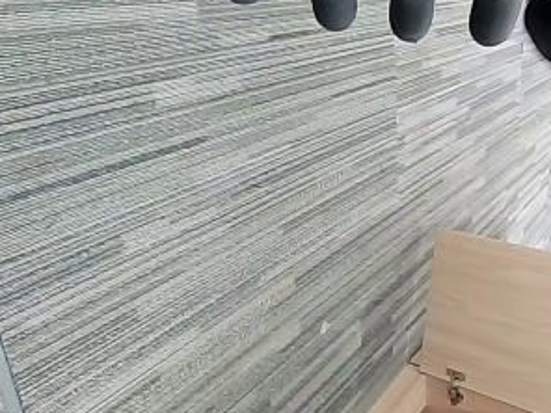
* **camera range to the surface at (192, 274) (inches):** 37.0
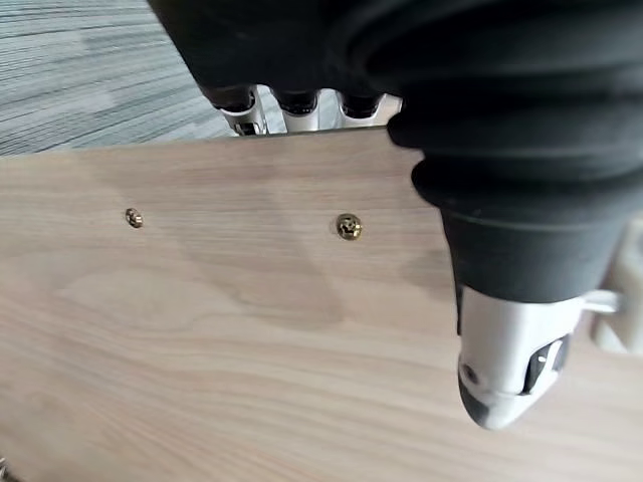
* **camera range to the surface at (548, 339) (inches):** 2.5
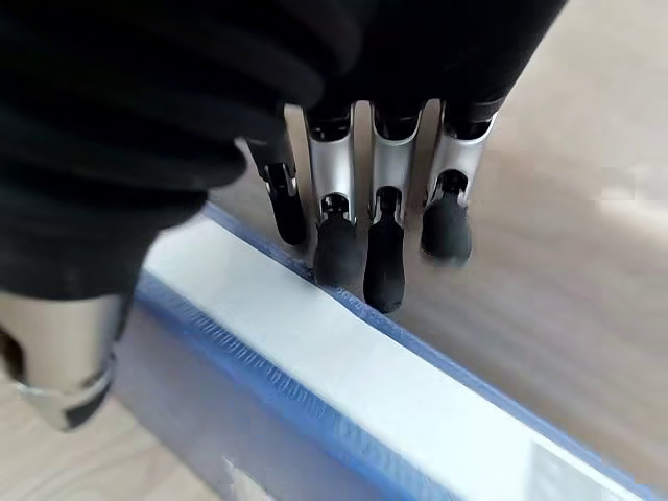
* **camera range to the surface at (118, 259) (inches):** 2.8
